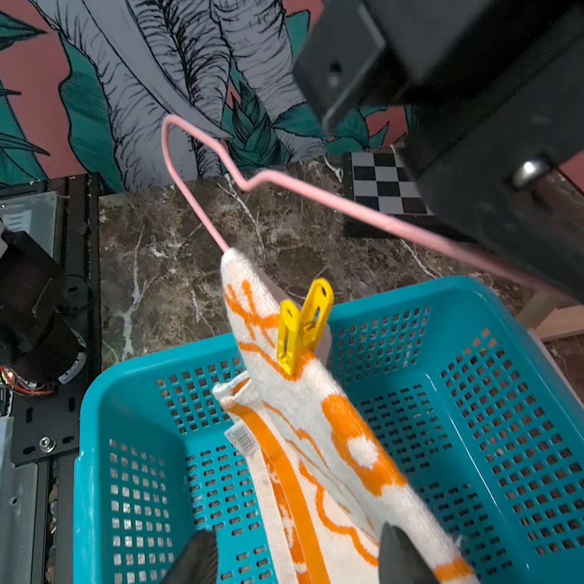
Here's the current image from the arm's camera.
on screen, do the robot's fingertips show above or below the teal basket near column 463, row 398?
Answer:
In the picture, the robot's fingertips are below the teal basket near column 463, row 398.
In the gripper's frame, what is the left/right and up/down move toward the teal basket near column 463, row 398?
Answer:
Move the gripper 16.1 cm to the right and 11.9 cm down.
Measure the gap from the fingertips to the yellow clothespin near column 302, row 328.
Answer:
Distance is 9.4 cm.
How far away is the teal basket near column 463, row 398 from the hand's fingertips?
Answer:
Roughly 30.5 cm.
